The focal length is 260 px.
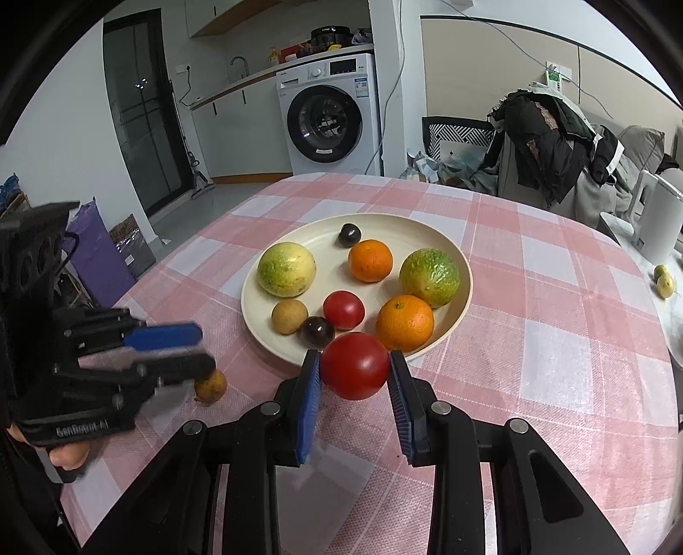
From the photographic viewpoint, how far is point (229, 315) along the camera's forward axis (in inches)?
9.14

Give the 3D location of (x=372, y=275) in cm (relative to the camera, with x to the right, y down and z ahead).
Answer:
(1.7, -1.8, 22.8)

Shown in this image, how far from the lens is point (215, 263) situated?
302mm

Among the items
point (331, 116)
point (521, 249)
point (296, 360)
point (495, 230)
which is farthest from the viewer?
point (331, 116)

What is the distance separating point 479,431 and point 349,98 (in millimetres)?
1438

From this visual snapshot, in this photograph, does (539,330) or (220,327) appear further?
(220,327)

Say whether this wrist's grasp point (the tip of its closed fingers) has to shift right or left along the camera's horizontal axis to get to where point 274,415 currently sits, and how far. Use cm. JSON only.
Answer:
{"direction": "left", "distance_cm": 2.7}

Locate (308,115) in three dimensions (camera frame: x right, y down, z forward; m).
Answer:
(-0.268, -1.074, 1.276)

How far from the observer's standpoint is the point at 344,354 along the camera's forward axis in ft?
0.359

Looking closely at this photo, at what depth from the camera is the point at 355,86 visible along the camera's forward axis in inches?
39.39

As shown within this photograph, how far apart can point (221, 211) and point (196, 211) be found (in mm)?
350

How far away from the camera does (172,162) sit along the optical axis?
1.757m

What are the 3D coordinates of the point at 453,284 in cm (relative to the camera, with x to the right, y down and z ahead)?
(7.4, -0.9, 18.4)

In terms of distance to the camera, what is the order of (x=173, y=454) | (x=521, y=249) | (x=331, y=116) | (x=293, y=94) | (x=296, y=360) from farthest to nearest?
(x=331, y=116)
(x=293, y=94)
(x=521, y=249)
(x=296, y=360)
(x=173, y=454)

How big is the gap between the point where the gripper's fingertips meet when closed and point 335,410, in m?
0.050

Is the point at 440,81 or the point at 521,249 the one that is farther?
the point at 440,81

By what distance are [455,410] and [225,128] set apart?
2.397 metres

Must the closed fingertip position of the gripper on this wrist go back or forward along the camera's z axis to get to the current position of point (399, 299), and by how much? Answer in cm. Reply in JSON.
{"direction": "forward", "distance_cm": 4.6}

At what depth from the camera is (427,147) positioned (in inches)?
59.83

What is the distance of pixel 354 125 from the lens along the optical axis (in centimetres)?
115.4

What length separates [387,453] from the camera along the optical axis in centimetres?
13.6

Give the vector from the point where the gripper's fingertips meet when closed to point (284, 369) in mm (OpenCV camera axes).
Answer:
(-52, 18, 57)

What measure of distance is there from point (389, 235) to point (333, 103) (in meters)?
1.407

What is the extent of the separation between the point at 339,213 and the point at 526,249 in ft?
0.832

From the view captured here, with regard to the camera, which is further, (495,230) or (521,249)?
(495,230)

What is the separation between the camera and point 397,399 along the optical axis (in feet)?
0.304

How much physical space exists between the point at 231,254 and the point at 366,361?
0.273 m
